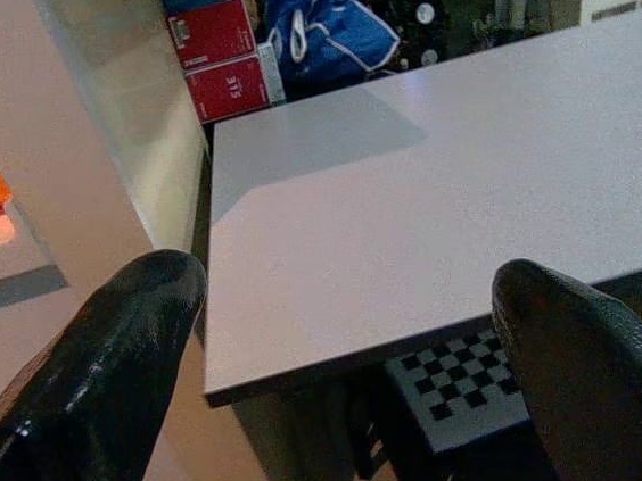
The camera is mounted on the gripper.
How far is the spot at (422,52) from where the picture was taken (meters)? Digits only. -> 1.243
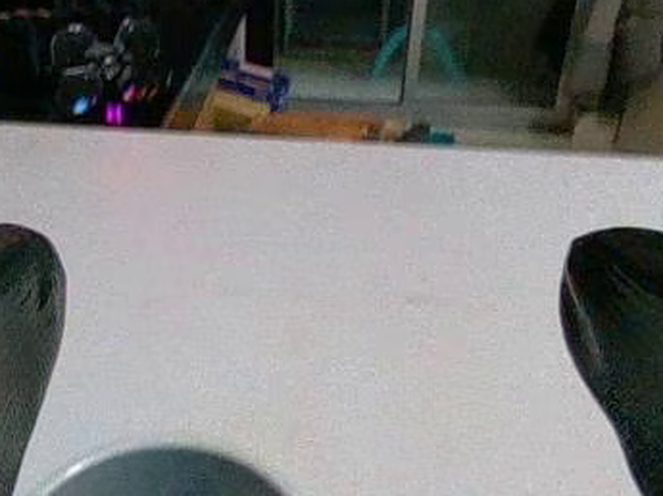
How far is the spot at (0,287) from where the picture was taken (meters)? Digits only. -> 0.081
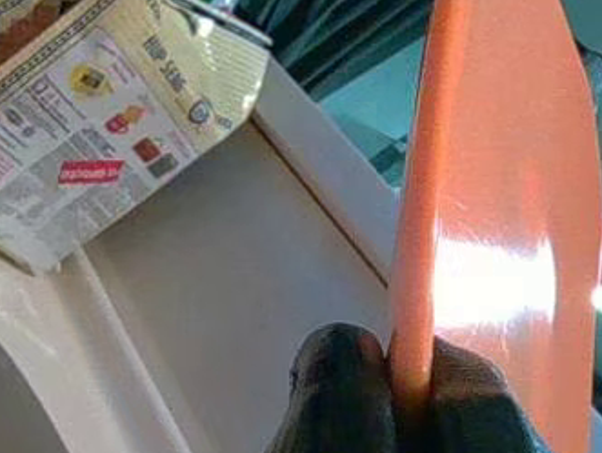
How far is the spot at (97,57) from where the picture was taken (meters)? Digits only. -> 0.432
